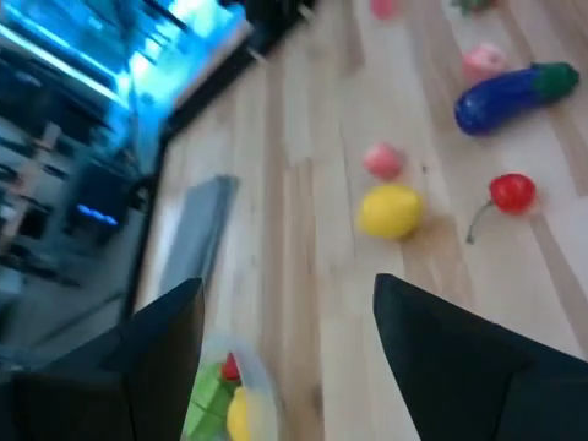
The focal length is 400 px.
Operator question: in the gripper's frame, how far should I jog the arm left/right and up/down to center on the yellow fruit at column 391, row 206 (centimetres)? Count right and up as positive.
[9.6, -3.4]
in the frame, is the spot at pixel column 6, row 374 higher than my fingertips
no
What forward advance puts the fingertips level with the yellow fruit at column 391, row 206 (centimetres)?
19.1
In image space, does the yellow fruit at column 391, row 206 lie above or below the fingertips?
above
